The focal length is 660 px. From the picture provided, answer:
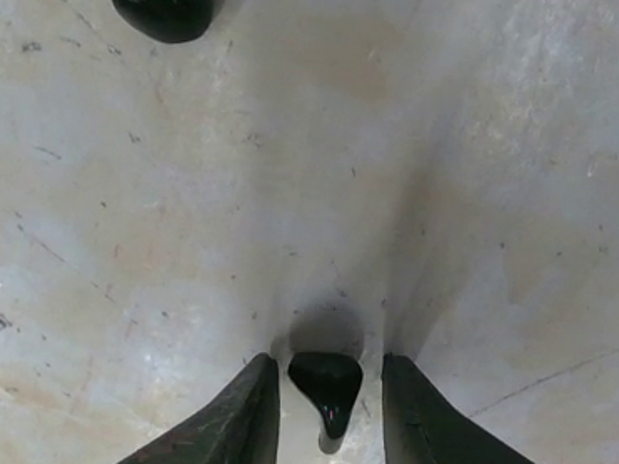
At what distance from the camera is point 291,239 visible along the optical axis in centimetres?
13.3

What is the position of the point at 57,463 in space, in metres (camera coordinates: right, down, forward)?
(-0.067, 0.062, 0.174)

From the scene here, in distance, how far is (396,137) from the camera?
0.12 m

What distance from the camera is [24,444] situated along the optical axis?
0.17 m

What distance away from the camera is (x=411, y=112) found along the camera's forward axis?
0.387 feet

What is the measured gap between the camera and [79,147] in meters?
0.13

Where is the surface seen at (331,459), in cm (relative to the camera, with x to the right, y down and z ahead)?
(0.6, 5.9, 16.5)

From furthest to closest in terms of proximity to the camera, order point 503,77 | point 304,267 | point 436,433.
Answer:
point 304,267
point 503,77
point 436,433

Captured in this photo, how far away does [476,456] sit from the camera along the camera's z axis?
0.08 m

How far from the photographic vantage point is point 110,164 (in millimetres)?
129

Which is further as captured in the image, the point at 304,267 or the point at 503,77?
the point at 304,267

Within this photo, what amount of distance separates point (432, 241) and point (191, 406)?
7.3 cm

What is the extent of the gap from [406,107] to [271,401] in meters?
0.06

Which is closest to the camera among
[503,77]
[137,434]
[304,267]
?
[503,77]

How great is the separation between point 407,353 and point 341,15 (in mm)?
74

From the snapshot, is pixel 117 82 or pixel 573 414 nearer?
pixel 117 82

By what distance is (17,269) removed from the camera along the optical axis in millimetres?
143

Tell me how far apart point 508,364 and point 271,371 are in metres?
0.05

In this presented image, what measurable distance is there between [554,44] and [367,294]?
0.06 meters

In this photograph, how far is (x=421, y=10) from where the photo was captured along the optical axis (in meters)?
0.11

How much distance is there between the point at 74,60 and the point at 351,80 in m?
0.05

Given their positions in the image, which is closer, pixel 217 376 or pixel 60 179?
pixel 60 179

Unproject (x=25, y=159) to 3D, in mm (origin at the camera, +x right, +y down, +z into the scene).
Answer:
(-54, -14, 130)
